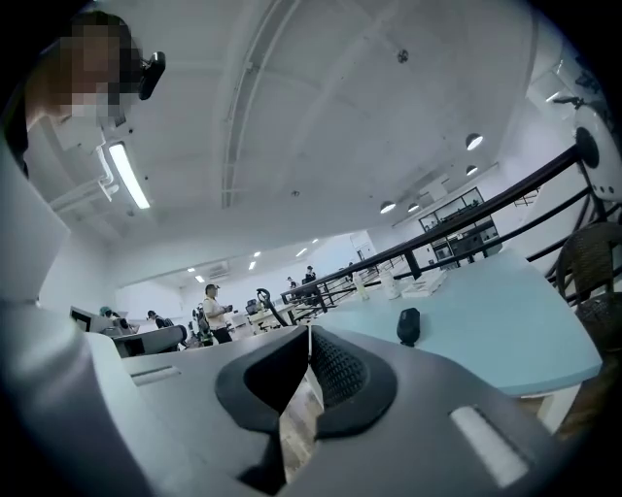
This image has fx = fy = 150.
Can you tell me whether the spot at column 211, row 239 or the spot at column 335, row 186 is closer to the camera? the spot at column 211, row 239
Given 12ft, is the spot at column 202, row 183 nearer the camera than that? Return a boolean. true
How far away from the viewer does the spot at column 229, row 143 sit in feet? 6.1ft
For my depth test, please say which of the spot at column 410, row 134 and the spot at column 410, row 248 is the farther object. the spot at column 410, row 134
